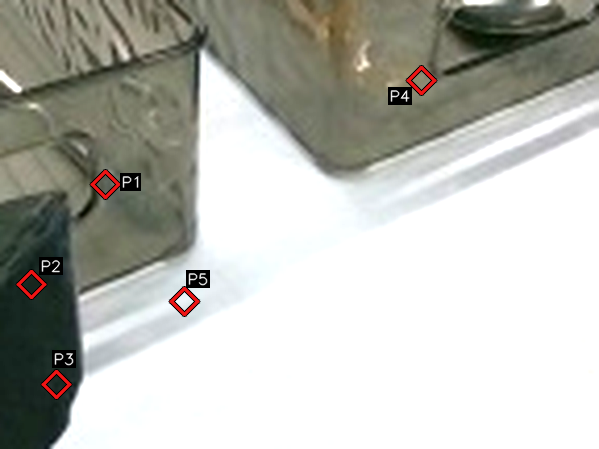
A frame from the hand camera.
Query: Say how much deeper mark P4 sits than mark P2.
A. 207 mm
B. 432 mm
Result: A. 207 mm
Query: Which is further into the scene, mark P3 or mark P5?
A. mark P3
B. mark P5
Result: B. mark P5
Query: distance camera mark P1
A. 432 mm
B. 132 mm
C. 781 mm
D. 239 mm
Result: D. 239 mm
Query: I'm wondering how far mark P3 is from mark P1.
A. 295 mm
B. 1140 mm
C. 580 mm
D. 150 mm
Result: D. 150 mm
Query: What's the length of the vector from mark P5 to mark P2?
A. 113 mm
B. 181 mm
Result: B. 181 mm
